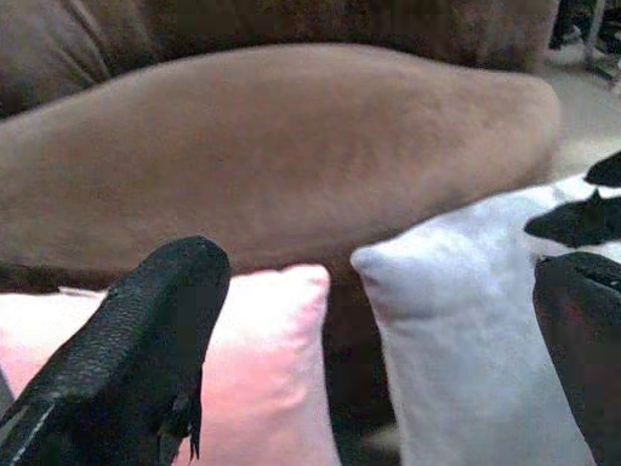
depth to pixel (273, 11) - 78.2 cm.
pixel (1, 350) camera depth - 39.7 cm.
pixel (103, 68) minus pixel (195, 98) depth - 22.8 cm.
camera-to-pixel (421, 430) distance - 41.4 cm.
pixel (294, 185) depth estimate - 42.2 cm.
